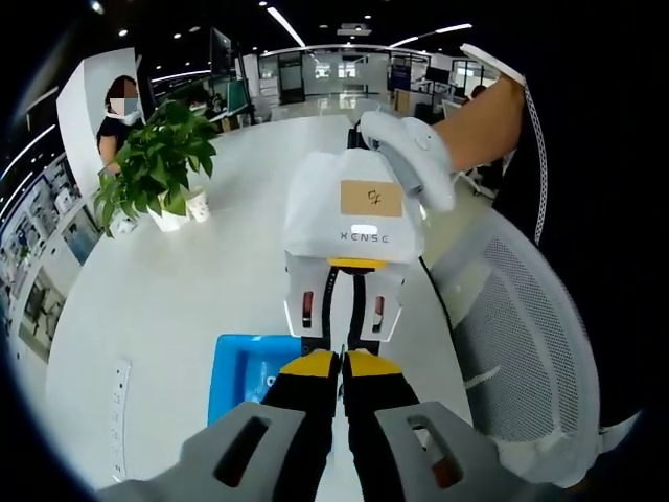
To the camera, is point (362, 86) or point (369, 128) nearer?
point (369, 128)

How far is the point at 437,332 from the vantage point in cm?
29.7

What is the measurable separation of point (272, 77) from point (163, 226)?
241.90 inches

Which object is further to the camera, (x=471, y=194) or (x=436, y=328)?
(x=471, y=194)

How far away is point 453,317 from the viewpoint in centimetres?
33.0

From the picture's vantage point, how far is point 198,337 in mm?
294

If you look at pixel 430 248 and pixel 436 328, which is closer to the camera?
pixel 436 328

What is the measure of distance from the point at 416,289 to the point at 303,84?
21.073 ft

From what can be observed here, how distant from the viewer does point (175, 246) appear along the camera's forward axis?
1.484 ft

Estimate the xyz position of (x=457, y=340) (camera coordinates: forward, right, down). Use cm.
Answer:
(30.8, 19.7, 14.6)

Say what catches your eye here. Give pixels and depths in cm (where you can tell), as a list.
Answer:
- mesh chair (523, 314)
- container (235, 366): 25.9 cm

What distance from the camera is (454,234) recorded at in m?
1.51

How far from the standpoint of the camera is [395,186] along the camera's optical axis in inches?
3.44

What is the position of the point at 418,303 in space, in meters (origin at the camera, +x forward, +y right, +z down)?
(0.334, 0.129, 0.083)

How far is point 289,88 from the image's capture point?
475.4 centimetres

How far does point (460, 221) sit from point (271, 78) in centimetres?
590.0

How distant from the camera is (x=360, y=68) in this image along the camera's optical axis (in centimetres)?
427.4

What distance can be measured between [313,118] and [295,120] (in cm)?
12.4
